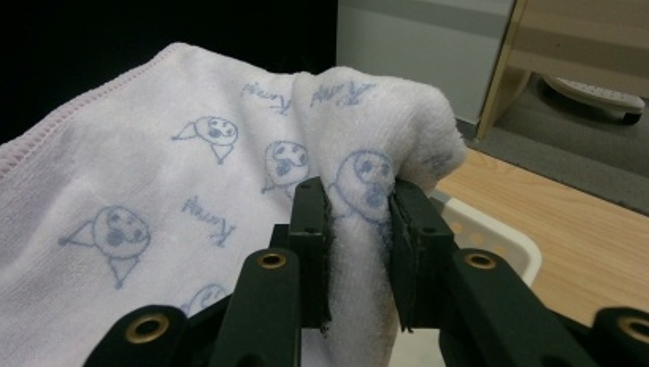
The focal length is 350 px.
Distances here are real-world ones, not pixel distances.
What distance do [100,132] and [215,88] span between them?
5.2 centimetres

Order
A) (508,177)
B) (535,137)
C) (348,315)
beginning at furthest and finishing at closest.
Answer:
(535,137), (508,177), (348,315)

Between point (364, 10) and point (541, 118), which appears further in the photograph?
point (541, 118)

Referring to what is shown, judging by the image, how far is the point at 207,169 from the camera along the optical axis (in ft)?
0.43

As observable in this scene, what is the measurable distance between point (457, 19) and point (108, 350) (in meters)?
1.34

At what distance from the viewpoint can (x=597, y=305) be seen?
0.867ft

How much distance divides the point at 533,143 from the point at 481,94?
307mm

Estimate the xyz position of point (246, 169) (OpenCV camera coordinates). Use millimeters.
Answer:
(-29, -5, 130)

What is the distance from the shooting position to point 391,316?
87mm

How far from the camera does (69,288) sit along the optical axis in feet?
0.34

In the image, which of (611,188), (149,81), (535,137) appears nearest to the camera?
(149,81)

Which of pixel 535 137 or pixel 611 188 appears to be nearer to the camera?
pixel 611 188

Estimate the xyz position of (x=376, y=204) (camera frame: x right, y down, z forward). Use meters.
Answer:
(0.013, 0.005, 0.087)

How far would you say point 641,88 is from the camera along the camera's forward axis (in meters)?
1.02

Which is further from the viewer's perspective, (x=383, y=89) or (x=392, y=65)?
(x=392, y=65)

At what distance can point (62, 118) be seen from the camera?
0.14 m

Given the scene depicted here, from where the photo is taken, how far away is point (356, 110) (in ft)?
0.31

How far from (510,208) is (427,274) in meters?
0.32

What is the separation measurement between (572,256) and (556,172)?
44.11 inches

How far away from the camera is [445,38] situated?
1218mm

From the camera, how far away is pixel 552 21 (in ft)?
3.44

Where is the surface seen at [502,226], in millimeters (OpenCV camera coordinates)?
(114, 28, 221)

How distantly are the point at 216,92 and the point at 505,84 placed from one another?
1423 millimetres
